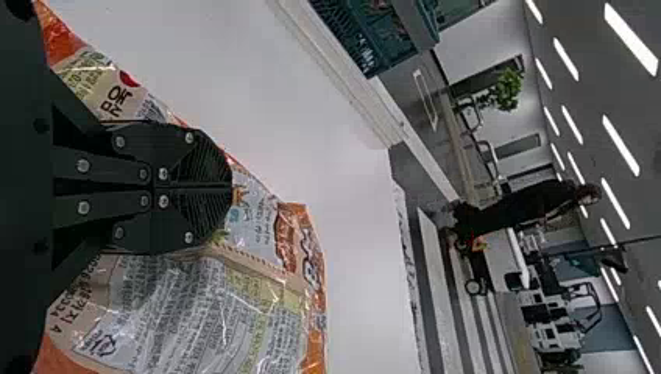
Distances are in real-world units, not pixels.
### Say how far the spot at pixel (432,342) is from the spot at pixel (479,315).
About 2.03m

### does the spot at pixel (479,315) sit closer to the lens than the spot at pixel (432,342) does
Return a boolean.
False

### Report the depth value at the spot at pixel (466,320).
About 3.73m

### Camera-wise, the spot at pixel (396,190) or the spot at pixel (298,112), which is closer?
The spot at pixel (298,112)

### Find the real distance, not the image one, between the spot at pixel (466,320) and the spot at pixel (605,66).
About 4.75m

